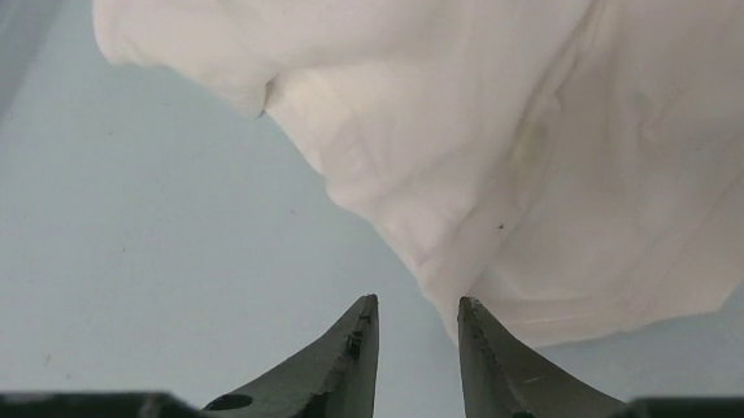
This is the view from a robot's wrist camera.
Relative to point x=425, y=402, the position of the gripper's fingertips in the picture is higher.
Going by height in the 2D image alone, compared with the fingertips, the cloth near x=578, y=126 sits higher.
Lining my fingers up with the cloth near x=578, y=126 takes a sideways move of 2.3 inches to the right.
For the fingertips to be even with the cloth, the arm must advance 2.8 inches.
